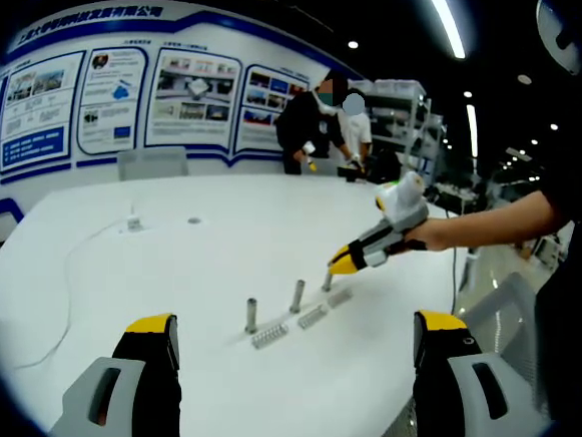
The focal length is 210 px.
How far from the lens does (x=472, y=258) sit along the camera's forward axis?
0.729m

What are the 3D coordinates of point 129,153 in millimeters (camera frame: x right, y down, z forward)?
(-807, -320, 801)

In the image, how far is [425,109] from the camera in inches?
78.30

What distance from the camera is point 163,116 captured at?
5.322ft

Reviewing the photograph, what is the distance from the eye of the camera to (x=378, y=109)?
315.4 centimetres

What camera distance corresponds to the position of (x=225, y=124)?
208.2 cm

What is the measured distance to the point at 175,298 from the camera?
279 millimetres

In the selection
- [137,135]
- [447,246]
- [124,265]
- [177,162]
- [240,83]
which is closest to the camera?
[447,246]

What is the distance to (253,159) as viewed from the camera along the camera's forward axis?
8.149 ft

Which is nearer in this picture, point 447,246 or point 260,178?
point 447,246

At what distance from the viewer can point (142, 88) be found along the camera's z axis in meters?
1.348

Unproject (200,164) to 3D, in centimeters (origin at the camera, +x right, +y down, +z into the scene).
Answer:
(-97.2, -57.5, 209.5)

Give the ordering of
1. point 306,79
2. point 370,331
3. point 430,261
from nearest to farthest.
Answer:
point 370,331, point 430,261, point 306,79

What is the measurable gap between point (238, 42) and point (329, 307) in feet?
8.485

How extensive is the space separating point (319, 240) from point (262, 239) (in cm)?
15.0

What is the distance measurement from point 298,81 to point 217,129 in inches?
49.61

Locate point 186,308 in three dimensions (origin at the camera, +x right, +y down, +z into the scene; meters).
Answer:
(-0.154, 0.133, 0.268)

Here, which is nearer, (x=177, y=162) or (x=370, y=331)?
(x=370, y=331)

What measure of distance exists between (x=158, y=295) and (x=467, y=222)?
48.2 centimetres

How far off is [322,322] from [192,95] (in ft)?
7.352

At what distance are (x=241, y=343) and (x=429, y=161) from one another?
379.8 centimetres

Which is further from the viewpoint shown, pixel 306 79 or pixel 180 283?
pixel 306 79

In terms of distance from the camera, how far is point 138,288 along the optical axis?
0.891ft
